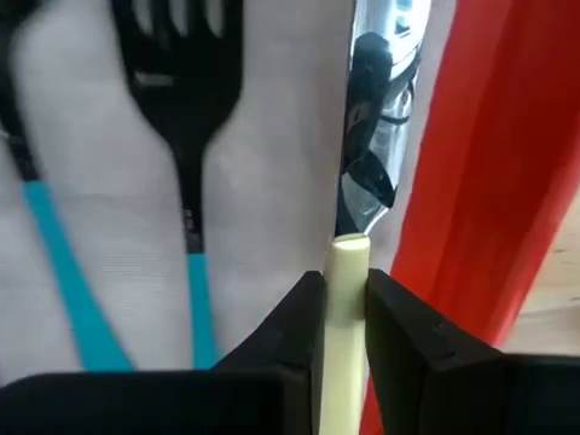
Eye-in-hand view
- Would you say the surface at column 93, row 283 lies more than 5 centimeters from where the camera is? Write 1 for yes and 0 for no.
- 1
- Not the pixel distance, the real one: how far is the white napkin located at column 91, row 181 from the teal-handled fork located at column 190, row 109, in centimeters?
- Straight line: 3.1 centimeters.
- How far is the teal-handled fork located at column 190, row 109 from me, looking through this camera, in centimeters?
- Estimated at 9.5 centimeters.
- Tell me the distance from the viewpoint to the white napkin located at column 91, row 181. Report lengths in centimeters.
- About 9.8 centimeters from the camera.
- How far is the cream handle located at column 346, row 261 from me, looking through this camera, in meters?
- It's 0.094 meters away.
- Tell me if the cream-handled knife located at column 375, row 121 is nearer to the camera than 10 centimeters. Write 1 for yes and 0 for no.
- 1
